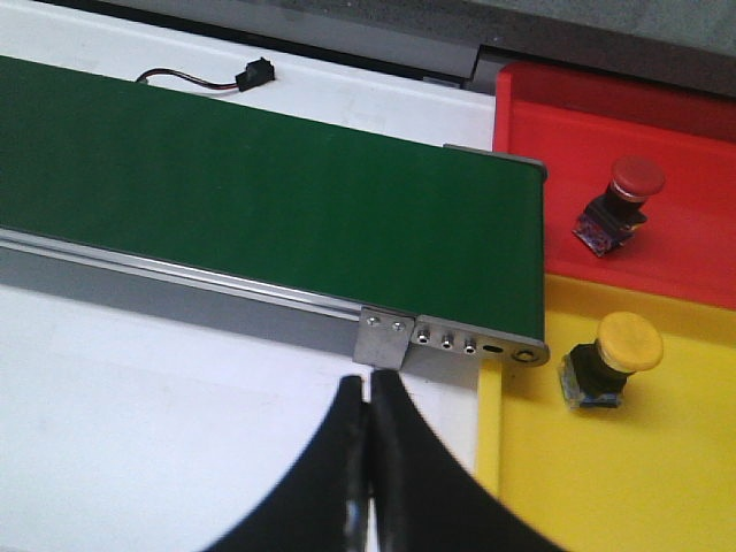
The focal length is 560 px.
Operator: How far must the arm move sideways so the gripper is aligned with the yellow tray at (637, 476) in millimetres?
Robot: Right by 166 mm.
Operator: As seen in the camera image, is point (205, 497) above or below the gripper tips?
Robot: Below.
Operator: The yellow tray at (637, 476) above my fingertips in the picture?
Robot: No.
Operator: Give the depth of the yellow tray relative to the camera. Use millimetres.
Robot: About 357 mm.
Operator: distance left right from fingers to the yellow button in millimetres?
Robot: Right by 149 mm.
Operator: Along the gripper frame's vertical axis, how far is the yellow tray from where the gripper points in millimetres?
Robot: Down by 180 mm.
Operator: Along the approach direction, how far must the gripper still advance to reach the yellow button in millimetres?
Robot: About 196 mm.
